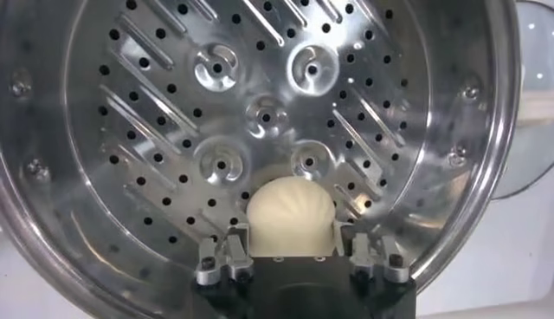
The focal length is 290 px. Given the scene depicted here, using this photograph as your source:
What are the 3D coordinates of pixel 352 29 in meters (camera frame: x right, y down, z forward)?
(0.056, -0.103, 0.222)

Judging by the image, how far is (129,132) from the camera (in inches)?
8.34

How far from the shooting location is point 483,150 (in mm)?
189

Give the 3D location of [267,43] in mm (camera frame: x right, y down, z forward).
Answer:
(-9, -89, 213)

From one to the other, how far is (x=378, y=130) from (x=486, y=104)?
77 mm

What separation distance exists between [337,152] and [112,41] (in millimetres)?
185

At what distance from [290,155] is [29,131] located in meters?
0.168

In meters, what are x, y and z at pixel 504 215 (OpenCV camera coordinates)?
(0.360, 0.084, 0.457)

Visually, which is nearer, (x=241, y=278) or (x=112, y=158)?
(x=241, y=278)

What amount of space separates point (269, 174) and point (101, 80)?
13.9cm

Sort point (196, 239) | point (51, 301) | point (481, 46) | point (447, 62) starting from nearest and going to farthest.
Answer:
point (481, 46) → point (447, 62) → point (196, 239) → point (51, 301)

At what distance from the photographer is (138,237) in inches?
8.55

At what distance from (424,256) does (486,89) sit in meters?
0.133

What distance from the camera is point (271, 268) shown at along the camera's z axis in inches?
6.23

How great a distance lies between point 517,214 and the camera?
1.515 ft

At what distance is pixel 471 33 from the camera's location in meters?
0.184

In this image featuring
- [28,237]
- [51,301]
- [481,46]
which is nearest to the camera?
[28,237]

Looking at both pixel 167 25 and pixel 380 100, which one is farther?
pixel 380 100

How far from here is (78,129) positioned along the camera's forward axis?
19.6 cm

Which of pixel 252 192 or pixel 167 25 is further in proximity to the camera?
pixel 252 192

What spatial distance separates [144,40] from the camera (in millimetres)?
200

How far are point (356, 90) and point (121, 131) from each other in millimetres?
183

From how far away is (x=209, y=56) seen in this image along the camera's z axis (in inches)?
8.24
